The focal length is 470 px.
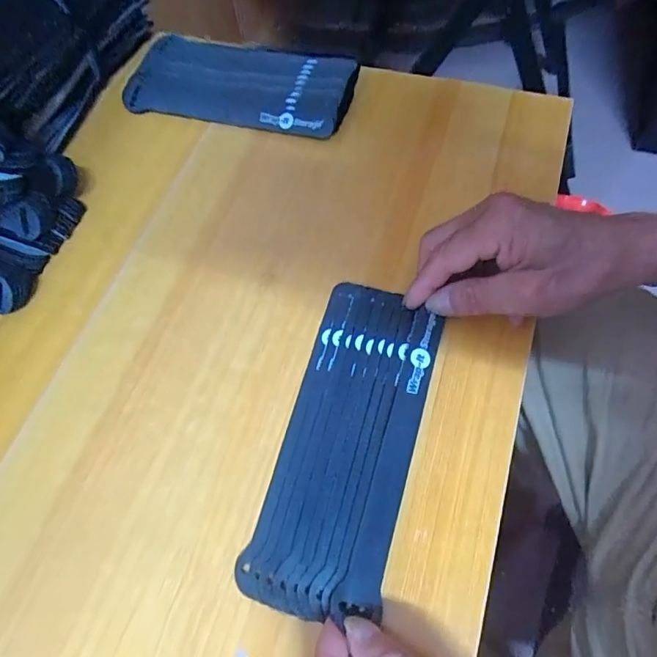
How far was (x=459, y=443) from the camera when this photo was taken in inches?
11.51

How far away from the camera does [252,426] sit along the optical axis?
0.312 meters

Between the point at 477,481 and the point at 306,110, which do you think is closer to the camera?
the point at 477,481

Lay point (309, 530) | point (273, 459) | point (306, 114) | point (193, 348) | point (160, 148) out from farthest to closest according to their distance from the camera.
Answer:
point (160, 148) → point (306, 114) → point (193, 348) → point (273, 459) → point (309, 530)

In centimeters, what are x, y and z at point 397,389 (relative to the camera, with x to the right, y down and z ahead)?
(4.3, 3.9, 29.6)

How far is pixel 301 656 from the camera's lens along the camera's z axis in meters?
0.247

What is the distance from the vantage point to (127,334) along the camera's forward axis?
0.354 meters

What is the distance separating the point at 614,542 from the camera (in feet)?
1.182

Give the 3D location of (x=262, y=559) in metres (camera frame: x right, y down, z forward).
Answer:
(-0.037, 0.129, 0.262)

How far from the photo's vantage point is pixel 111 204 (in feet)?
1.384

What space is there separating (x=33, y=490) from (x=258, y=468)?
0.142 metres

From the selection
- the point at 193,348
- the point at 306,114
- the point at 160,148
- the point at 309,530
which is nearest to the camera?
the point at 309,530

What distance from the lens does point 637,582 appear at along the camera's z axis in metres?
0.342

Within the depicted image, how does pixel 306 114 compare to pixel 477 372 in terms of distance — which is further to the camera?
pixel 306 114

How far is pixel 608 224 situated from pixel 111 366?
34.2 cm

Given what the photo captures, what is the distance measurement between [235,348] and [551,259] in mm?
212

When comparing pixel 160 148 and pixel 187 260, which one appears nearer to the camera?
pixel 187 260

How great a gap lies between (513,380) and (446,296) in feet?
0.223

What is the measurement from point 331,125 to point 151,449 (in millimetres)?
285

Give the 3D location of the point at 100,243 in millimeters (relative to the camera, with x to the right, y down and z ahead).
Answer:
(-201, -75, 414)

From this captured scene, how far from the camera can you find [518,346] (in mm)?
304

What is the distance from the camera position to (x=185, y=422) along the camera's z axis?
317mm

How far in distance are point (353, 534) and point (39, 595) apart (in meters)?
0.186
